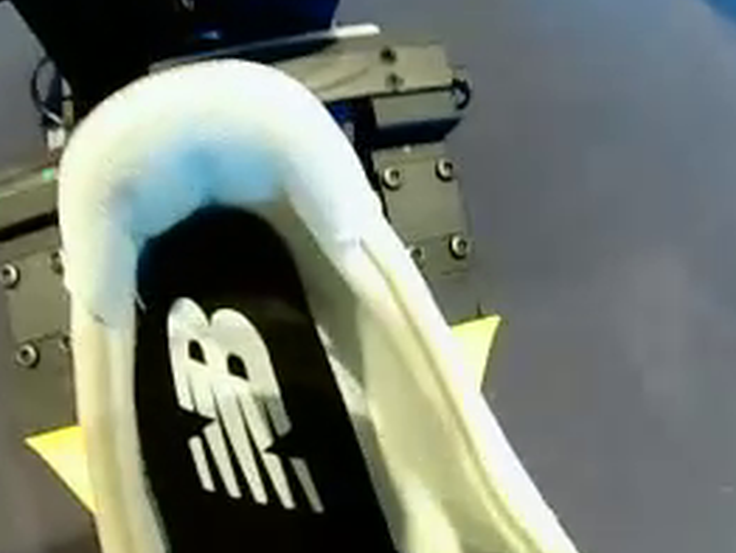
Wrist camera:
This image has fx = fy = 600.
Prompt: Estimate the true distance between the surface at (703, 214) and the surface at (602, 130). Use centimeters. A rough figure will do. Digits only.
Response: 6

Prompt: How far does the surface at (571, 63) lie from the point of view of this shot, in centimeters? A rough figure will do. Digits only.
Response: 26

Prompt: Camera-to-surface at (602, 130) range, in centimeters? A rough figure will do. Digits only.
Response: 24

Prompt: The surface at (377, 161) or the surface at (622, 461), which one's closer?
Response: surface at (377, 161)

Prompt: How far is it from the surface at (349, 77) over to the surface at (622, 461), in centimeters? A rough figure will do. Digits only.
Response: 15

